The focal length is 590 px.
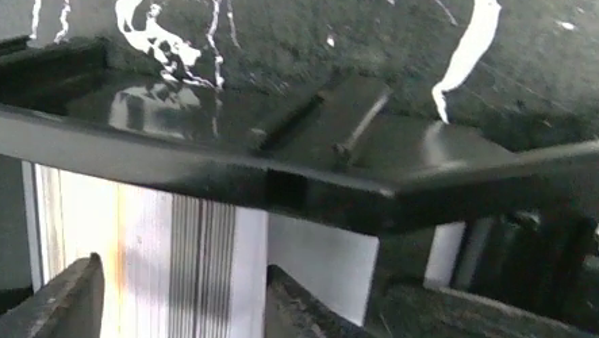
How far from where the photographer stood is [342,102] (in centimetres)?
14.2

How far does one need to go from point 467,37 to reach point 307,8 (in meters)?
0.042

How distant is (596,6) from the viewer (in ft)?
0.494

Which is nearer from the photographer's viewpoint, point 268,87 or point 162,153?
point 162,153

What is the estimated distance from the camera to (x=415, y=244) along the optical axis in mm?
137

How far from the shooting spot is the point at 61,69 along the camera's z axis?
16.3cm

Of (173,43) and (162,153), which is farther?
(173,43)

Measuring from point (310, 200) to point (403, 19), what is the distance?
8.1cm

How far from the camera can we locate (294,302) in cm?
11.1

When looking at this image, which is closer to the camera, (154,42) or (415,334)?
(415,334)

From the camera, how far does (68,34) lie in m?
0.190

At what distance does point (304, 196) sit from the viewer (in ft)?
0.324

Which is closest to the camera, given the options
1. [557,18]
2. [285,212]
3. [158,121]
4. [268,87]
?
[285,212]

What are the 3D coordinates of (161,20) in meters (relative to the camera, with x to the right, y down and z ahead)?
(-0.043, -0.046, 0.180)

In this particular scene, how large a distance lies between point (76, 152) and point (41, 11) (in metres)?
0.106

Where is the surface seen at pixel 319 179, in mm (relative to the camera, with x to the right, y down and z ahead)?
(3, 2, 97)

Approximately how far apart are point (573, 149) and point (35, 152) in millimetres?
108

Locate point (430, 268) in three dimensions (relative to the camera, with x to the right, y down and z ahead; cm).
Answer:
(2.9, 2.2, 13.8)

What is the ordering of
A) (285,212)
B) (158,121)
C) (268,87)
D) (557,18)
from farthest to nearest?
(268,87) > (557,18) > (158,121) > (285,212)

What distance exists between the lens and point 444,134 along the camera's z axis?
14.6cm

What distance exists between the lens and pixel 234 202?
4.03 inches

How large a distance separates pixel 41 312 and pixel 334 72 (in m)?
0.106

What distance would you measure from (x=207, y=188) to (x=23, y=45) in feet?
0.364
